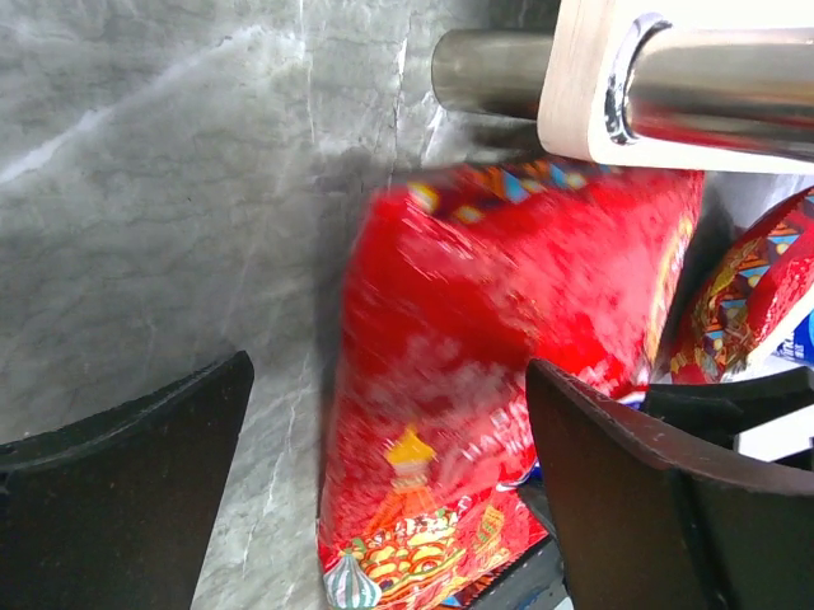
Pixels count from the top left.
<question>Is the red candy bag near (756,298) left or right of the gripper, and by how much? Round it.</question>
<answer>23 centimeters right.</answer>
<question>Determine if the end effector, advanced 20 centimeters along its pointing direction, would still be short of the red candy bag near (756,298).</question>
<answer>No.</answer>
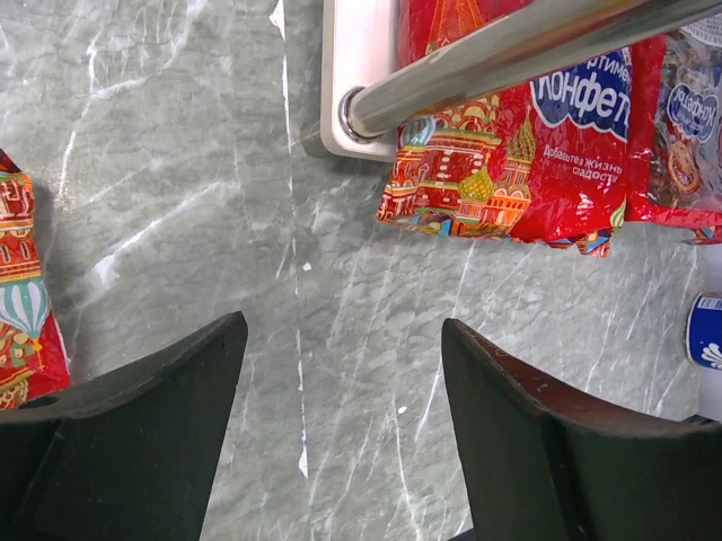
<question>Is the red candy bag near (34,366) left or right of the gripper, and by how much? Round it.</question>
<answer>14 centimeters left.</answer>
